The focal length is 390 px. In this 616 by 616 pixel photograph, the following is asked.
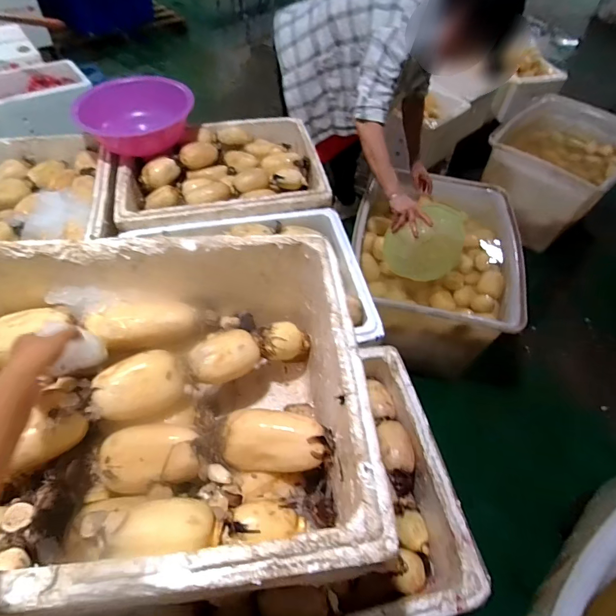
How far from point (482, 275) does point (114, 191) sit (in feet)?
3.783

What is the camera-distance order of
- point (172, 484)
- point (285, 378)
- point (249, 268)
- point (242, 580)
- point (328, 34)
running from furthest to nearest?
1. point (328, 34)
2. point (285, 378)
3. point (249, 268)
4. point (172, 484)
5. point (242, 580)

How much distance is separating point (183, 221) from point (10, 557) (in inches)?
30.04

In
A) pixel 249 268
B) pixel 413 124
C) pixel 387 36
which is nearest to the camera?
pixel 249 268

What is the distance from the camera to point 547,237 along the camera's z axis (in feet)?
5.402

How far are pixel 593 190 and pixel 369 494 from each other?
163.9 centimetres

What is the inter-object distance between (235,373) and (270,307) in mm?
162

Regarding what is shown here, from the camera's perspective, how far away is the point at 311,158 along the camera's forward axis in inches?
44.90

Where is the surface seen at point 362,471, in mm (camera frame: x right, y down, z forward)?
(55, 165, 391)

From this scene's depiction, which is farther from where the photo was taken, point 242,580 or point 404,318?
point 404,318

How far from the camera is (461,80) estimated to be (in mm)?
1589

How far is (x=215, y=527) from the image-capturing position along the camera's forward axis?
0.477 m

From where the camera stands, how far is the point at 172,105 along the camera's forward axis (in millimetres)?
1177

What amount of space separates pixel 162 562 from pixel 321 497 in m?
0.261

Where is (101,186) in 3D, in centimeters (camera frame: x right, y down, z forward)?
(-56.4, -33.3, 105.5)

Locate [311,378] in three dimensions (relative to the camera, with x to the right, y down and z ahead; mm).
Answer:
(7, 127, 701)

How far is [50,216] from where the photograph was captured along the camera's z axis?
1.017 metres

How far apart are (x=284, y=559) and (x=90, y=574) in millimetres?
161

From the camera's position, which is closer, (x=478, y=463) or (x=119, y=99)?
(x=119, y=99)

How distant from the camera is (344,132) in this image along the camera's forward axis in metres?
1.316

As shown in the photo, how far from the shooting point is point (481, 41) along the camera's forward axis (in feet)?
3.376

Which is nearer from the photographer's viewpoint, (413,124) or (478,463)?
(413,124)

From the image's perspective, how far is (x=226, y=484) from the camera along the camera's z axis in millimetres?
527
